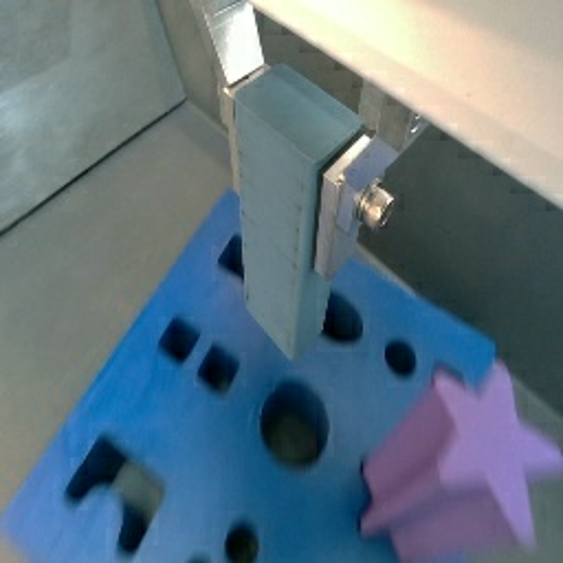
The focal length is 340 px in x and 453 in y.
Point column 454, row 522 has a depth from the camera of 13 cm.
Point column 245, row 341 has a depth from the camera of 24 cm.
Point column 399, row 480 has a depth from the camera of 16 cm.
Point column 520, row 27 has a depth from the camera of 6 cm.
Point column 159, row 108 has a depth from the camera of 41 cm.
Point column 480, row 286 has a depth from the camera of 28 cm.
